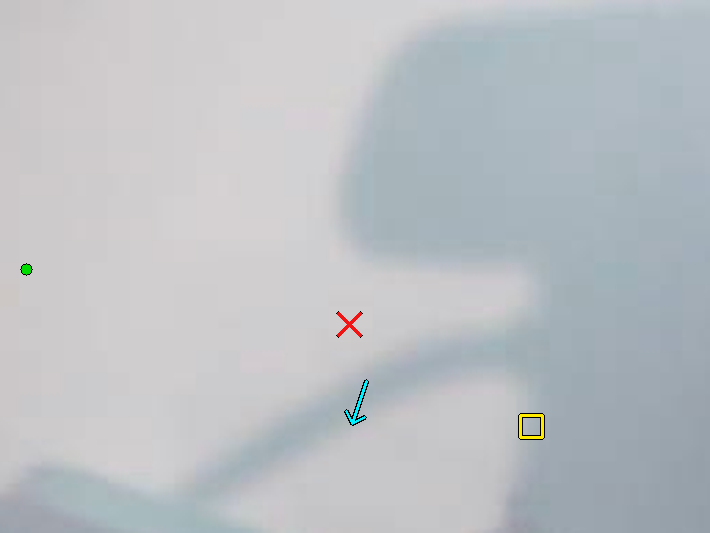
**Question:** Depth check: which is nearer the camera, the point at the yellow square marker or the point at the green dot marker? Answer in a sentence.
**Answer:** Comparing how far the point at the yellow square marker and the point at the green dot marker are from the camera, the nearer is the point at the yellow square marker.

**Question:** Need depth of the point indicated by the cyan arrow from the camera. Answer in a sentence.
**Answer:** Looking through the camera, the point indicated by the cyan arrow is about 132mm away.

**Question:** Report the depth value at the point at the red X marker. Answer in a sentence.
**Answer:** Looking through the camera, the point at the red X marker is about 134mm away.

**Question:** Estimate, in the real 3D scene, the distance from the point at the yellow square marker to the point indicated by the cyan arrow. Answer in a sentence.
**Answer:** A string stretched from the point at the yellow square marker to the point indicated by the cyan arrow would measure 19mm.

